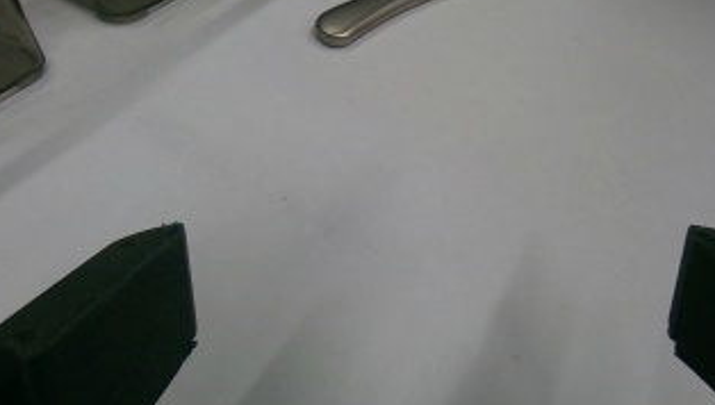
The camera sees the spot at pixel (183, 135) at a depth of 16.3 centimetres.
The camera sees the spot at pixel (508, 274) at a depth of 14.3 centimetres.
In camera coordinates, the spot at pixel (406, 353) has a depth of 12.5 centimetres.
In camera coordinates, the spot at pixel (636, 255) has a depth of 15.2 centimetres.
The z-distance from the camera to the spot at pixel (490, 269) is 14.3 centimetres.
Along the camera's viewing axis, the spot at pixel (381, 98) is 18.4 centimetres out.
